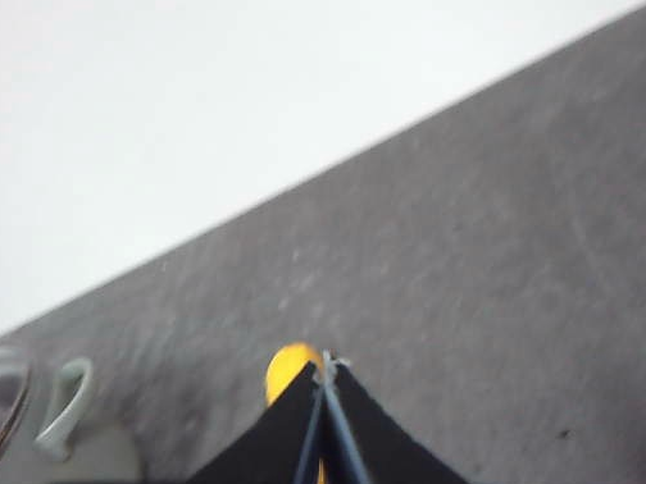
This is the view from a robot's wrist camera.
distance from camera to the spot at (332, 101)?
730 mm
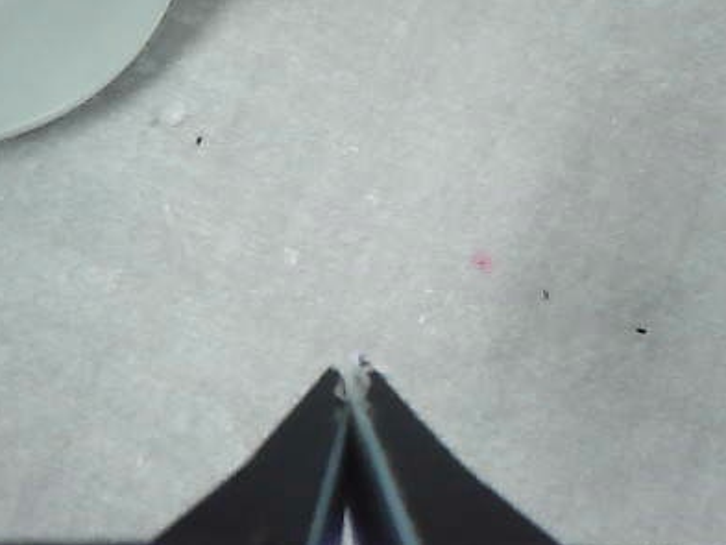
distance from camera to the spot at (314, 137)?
436 mm
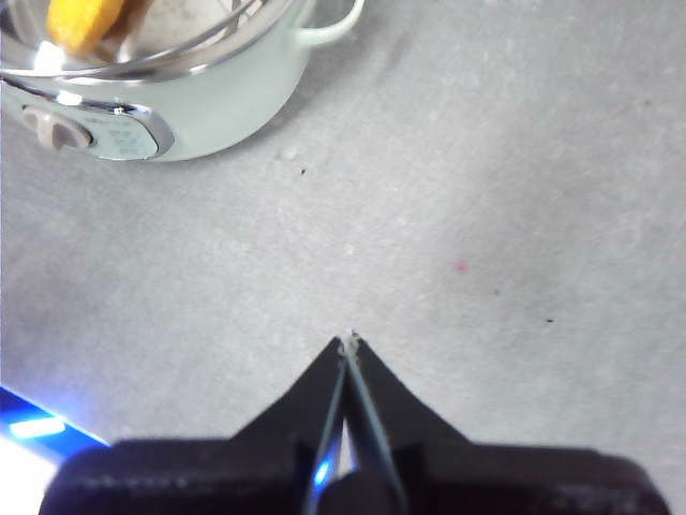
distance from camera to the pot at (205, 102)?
302 mm
